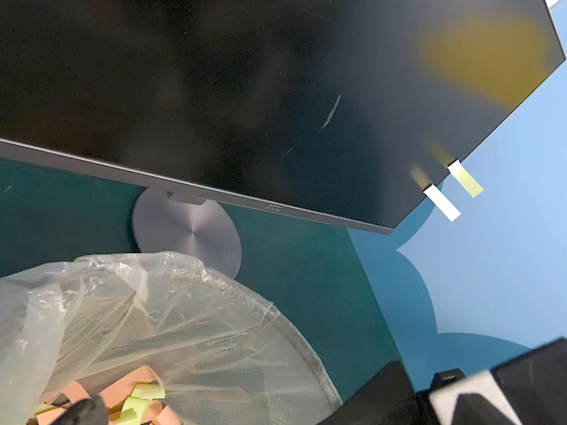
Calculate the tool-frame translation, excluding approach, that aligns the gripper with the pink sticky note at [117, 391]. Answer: left by 5.0 inches, down by 6.4 inches
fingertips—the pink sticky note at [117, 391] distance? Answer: 9.5 inches
